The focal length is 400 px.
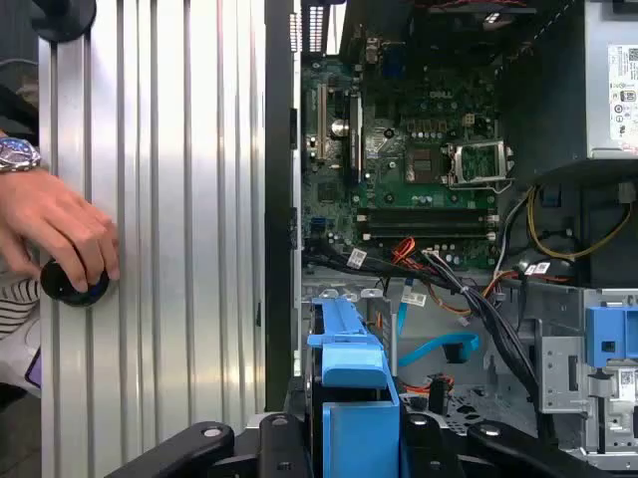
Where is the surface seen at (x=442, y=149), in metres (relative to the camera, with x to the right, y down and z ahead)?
(0.145, -0.108, 0.457)

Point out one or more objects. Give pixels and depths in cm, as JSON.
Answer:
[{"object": "ribbed table", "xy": [180, 199], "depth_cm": 47.0}, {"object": "disk", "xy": [344, 349], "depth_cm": 12.3}, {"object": "dark round knob", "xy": [67, 286], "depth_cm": 41.6}]

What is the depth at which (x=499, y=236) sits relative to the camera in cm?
46.1

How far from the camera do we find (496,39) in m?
0.373

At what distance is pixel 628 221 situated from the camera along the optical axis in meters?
0.399

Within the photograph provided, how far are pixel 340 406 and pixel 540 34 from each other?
42.8 cm

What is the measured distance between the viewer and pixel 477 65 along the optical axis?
0.418m

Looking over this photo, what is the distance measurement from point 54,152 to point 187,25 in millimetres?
223

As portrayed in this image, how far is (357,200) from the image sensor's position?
454mm

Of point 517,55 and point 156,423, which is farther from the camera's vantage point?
point 156,423

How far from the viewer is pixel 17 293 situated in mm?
645

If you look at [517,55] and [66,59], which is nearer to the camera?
[517,55]

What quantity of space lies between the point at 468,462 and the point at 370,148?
1.283ft

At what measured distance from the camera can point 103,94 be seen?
1.543 feet

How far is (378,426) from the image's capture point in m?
0.107

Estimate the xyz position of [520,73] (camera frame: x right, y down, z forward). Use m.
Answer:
(0.218, -0.182, 0.418)

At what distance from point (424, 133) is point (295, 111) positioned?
21.1 cm

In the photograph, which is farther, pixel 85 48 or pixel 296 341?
pixel 85 48
